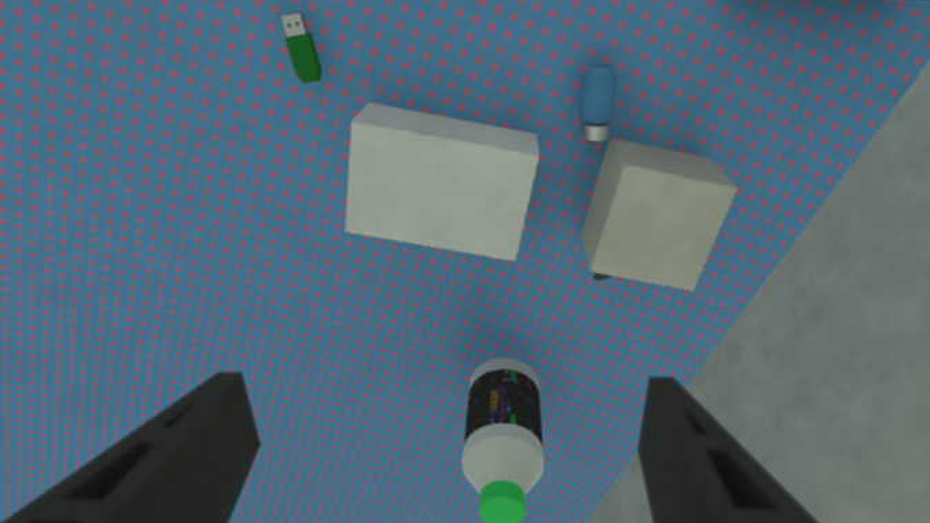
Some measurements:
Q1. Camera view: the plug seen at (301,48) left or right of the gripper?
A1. left

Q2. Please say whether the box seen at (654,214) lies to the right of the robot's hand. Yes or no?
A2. yes

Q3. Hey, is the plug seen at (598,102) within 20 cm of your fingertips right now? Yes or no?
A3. no

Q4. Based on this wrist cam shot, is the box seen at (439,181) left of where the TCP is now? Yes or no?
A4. yes

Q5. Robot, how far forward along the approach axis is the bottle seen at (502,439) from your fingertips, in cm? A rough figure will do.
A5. approximately 22 cm

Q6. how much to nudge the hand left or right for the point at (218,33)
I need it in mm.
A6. left by 168 mm

